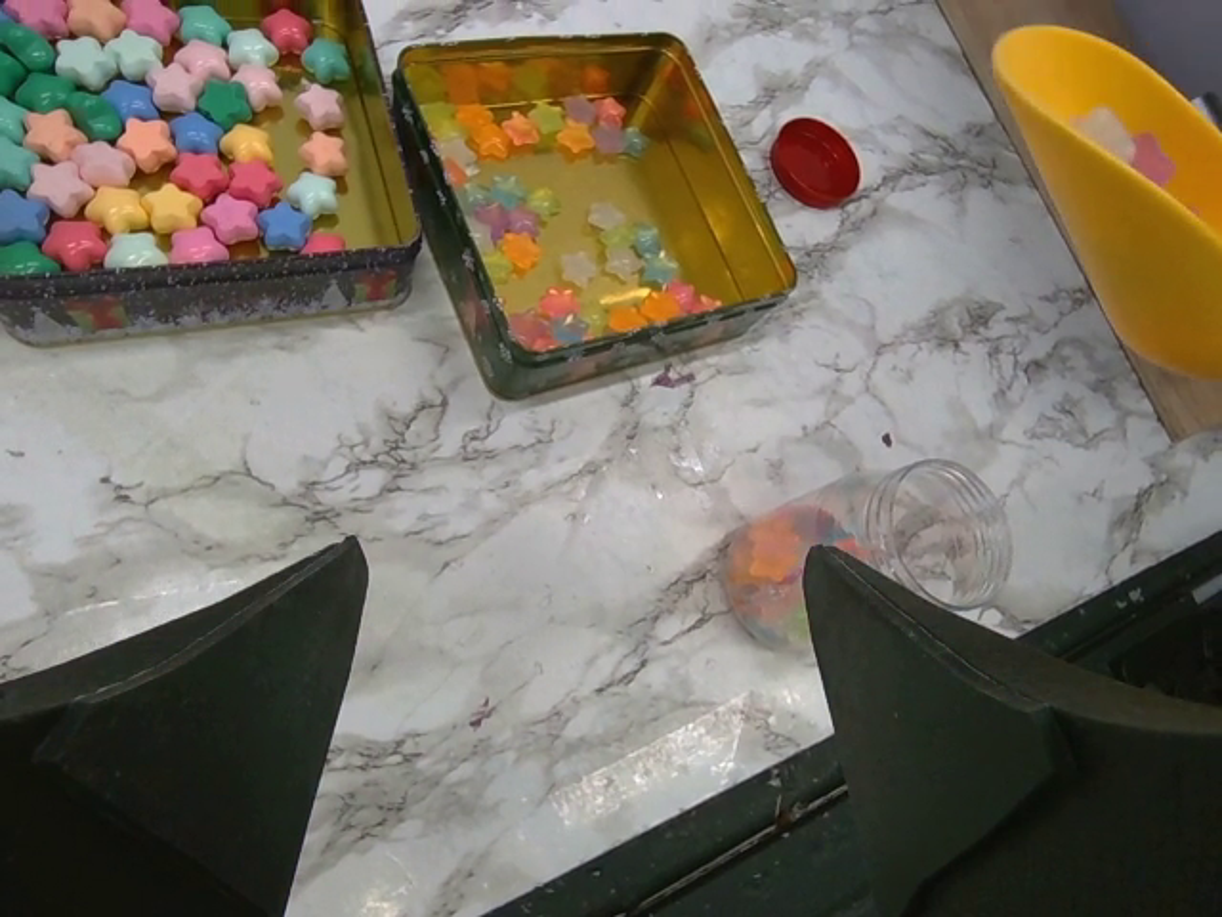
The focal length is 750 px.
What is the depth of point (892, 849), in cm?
10.4
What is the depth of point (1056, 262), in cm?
57.9
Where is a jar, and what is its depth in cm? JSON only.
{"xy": [927, 524], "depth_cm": 45.0}
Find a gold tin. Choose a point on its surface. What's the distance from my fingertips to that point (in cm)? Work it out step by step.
Where the fingertips would meet: pixel (583, 562), depth ~ 14.9 cm
Gold tin: pixel (690, 186), depth ~ 45.1 cm
Ahead = object depth - fingertip depth = 45.1 - 14.9 = 30.2 cm
Right of the fingertips ~ 5.1 cm
Down from the fingertips ~ -18.9 cm
Straight-line distance = sqrt(ahead**2 + right**2 + down**2) = sqrt(30.2**2 + 5.1**2 + (-18.9)**2) = 36.0 cm
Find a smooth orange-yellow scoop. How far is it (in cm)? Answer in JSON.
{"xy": [1148, 239], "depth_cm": 16.6}
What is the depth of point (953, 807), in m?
0.085
